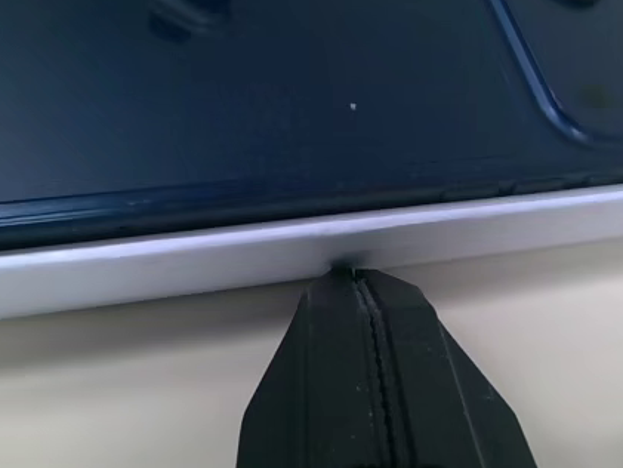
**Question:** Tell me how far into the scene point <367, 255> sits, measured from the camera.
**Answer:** 9.4 cm.

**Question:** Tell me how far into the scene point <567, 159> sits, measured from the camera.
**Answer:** 9.9 cm.

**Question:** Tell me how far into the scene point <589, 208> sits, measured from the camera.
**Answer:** 10.1 cm.

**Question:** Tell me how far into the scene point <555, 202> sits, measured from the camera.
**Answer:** 9.7 cm.

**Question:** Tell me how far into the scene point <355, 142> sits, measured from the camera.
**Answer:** 9.0 cm.

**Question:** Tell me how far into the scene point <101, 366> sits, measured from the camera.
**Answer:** 9.0 cm.

